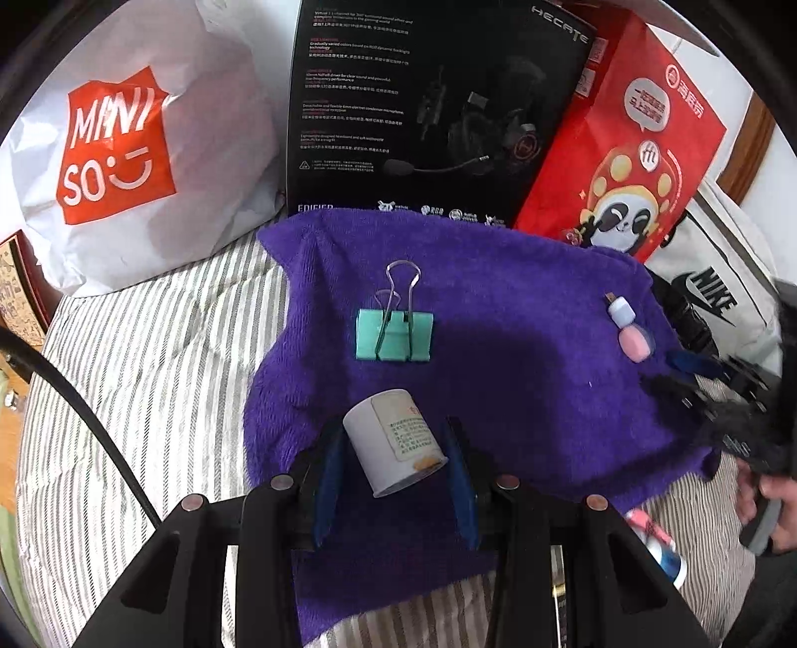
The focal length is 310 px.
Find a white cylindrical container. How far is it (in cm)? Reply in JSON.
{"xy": [397, 448], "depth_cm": 9.6}
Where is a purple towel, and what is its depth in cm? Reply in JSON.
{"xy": [538, 379], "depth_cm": 18.3}
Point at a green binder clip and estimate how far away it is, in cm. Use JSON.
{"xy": [388, 334], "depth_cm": 16.4}
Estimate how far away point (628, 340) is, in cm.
21.2
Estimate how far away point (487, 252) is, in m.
0.219
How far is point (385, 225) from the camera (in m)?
0.195
